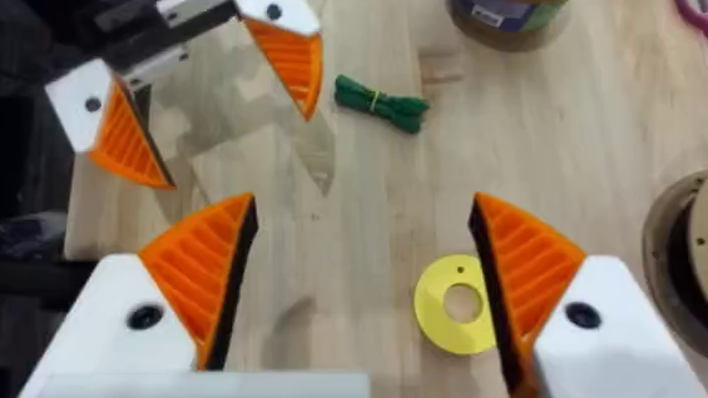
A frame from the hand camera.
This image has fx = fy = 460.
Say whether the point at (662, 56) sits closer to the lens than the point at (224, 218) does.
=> No
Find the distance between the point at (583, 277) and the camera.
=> 14.4 cm
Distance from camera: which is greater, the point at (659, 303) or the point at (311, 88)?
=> The point at (659, 303)
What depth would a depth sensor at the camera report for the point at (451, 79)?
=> 50.1 cm
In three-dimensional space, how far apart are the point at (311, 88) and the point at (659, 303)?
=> 38.4 cm
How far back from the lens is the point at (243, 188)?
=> 45.9 cm
